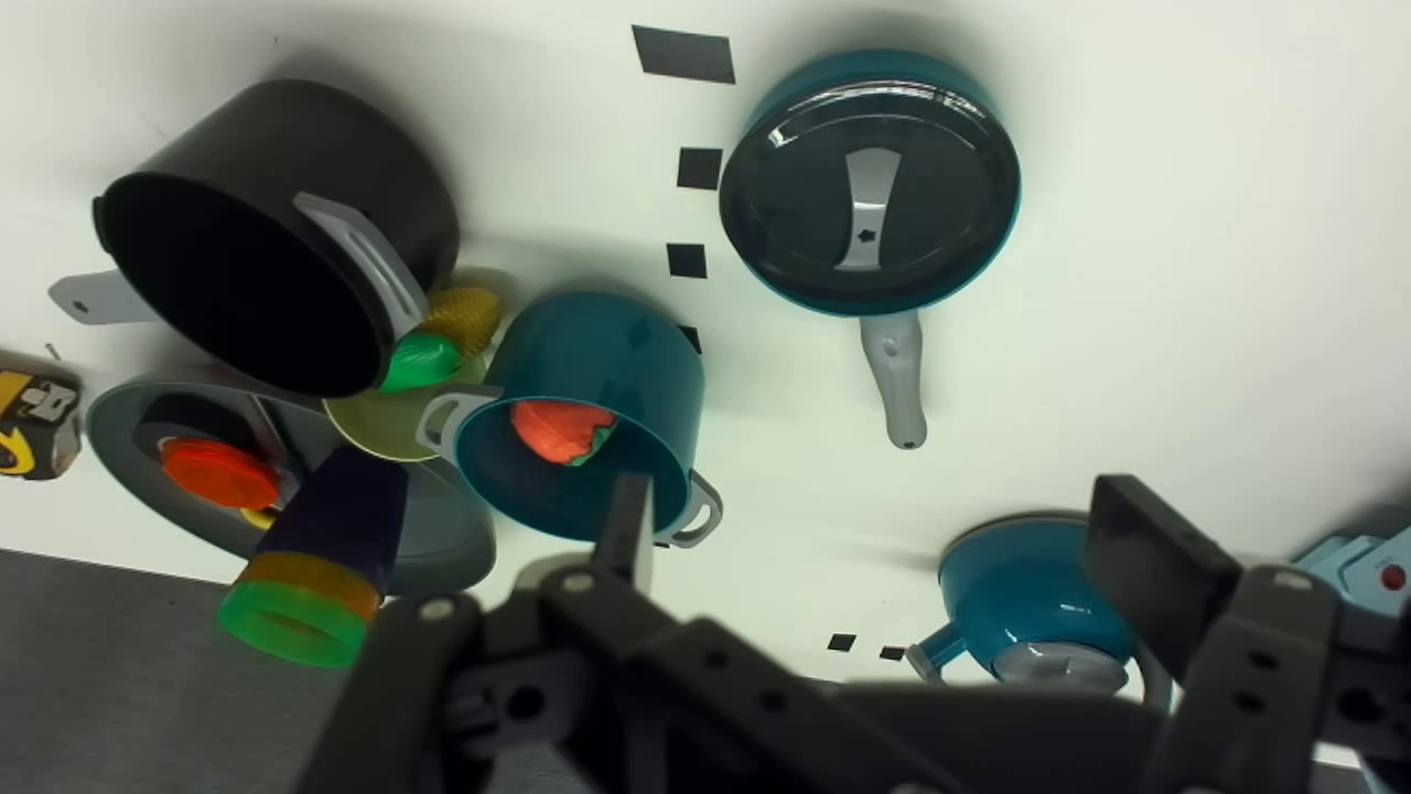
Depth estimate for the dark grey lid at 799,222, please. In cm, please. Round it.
Around 33 cm
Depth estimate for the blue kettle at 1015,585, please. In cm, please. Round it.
Around 47 cm
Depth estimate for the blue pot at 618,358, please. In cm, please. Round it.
Around 37 cm
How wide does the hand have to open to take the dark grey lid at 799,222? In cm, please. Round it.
Around 11 cm
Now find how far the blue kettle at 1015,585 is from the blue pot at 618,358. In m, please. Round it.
Around 0.27 m
